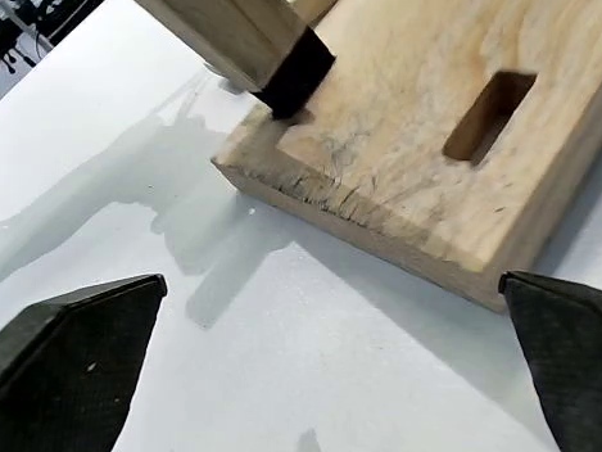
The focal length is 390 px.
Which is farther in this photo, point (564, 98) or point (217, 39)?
point (217, 39)

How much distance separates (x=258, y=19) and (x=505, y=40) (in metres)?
0.09

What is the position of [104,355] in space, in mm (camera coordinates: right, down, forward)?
(-37, 25, 76)

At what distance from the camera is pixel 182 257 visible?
214 mm

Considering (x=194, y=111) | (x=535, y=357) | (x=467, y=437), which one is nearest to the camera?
(x=535, y=357)

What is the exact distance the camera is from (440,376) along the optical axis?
0.371 ft

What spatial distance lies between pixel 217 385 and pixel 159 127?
8.87 inches

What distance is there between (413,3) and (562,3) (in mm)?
64

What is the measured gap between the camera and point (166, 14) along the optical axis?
154mm

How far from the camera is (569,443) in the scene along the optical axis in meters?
0.06

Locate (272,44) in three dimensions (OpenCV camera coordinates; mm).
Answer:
(-11, -74, 168)

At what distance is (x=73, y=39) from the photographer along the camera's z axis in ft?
2.04

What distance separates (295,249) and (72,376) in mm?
113

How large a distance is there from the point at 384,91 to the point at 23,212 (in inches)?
13.64

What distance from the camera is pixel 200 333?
0.18 metres

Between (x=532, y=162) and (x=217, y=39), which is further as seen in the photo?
(x=217, y=39)

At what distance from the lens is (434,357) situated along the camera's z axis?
4.60 inches

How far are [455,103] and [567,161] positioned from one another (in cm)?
4.1

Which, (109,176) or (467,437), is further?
(109,176)

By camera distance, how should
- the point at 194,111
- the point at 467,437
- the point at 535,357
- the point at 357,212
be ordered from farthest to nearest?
1. the point at 194,111
2. the point at 357,212
3. the point at 467,437
4. the point at 535,357

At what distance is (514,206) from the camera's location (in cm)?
10.2

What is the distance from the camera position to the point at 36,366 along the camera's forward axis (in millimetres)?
61

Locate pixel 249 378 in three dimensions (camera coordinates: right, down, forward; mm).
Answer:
(-20, 60, 150)
